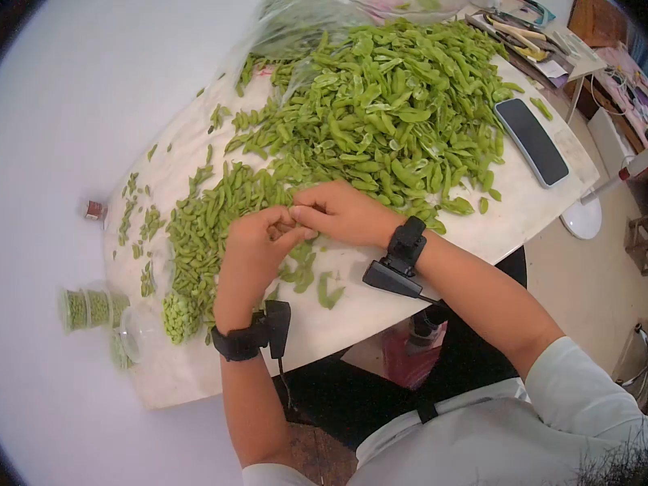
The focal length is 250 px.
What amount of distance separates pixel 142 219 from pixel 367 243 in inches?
22.72

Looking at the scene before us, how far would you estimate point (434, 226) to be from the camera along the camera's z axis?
1.016 feet

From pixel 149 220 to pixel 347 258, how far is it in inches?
19.38

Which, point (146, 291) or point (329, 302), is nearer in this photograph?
point (329, 302)

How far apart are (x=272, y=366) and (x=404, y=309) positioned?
19.5 centimetres

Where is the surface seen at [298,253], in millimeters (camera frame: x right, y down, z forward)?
(-37, 15, 363)

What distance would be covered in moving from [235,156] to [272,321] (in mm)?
324

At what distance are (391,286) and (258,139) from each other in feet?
1.128

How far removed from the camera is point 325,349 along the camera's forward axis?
0.334m

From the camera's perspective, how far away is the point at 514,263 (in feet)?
1.309

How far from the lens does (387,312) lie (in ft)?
1.056

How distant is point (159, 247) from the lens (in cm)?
46.6

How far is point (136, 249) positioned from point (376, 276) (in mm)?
584

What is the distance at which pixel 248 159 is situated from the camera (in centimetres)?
42.4

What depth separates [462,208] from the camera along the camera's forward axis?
0.989ft

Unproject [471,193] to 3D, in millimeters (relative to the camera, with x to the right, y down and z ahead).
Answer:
(206, -72, 301)

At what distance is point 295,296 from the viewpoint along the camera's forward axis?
0.352 metres

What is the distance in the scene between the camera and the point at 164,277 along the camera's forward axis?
0.445m

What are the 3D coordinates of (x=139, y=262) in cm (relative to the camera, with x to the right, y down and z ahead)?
(-46.1, 4.2, 49.7)
